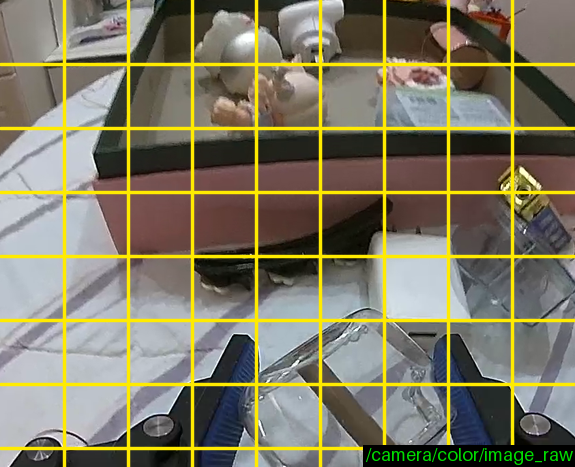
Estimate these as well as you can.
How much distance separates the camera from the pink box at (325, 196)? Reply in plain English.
The z-distance from the camera to the pink box at (325, 196) is 19.0 centimeters.
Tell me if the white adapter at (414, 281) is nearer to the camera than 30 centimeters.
yes
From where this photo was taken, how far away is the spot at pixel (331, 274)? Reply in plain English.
From the viewpoint of this photo, the spot at pixel (331, 274) is 19.3 centimeters away.
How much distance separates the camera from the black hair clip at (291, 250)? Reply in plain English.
The black hair clip at (291, 250) has a depth from the camera of 18.3 centimeters.
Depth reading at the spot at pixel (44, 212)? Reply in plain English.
The depth of the spot at pixel (44, 212) is 21.1 centimeters.
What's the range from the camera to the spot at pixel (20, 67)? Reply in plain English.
In camera coordinates, the spot at pixel (20, 67) has a depth of 90.5 centimeters.
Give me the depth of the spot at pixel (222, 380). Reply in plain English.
The distance from the camera to the spot at pixel (222, 380) is 9.2 centimeters.
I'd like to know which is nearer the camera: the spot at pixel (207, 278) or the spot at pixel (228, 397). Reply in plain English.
Between the spot at pixel (207, 278) and the spot at pixel (228, 397), the lens is nearest to the spot at pixel (228, 397).
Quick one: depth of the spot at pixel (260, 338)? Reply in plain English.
The camera sees the spot at pixel (260, 338) at a depth of 16.7 centimeters.
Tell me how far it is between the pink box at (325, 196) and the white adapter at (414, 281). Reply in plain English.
The distance separating the pink box at (325, 196) and the white adapter at (414, 281) is roughly 5.6 centimeters.
